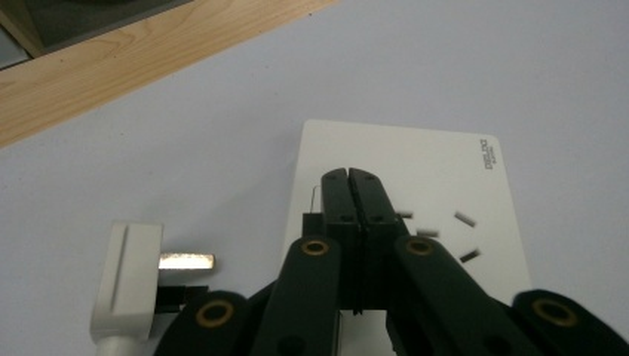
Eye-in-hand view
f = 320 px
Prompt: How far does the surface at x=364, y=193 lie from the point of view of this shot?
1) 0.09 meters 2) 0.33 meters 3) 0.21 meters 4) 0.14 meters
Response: 1

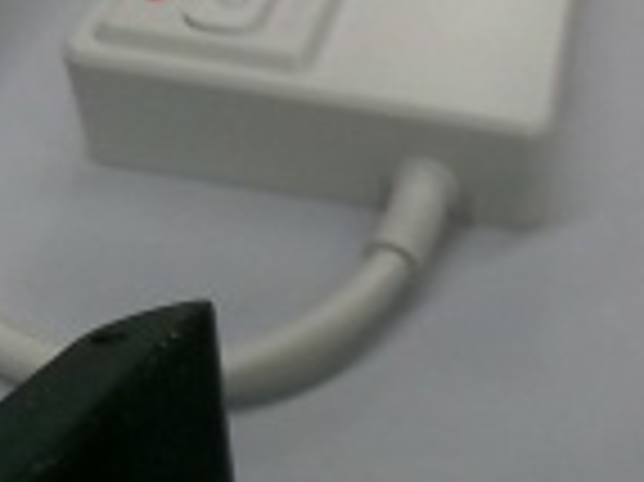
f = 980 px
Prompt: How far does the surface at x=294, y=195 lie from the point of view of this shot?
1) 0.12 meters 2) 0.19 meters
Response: 2

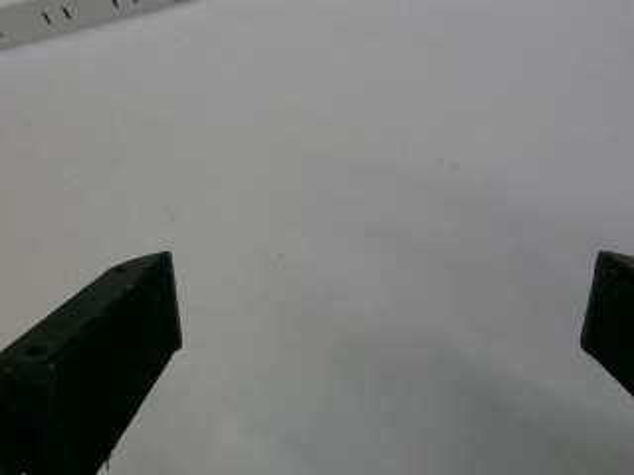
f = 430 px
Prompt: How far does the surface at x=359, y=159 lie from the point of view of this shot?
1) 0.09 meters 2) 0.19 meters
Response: 2

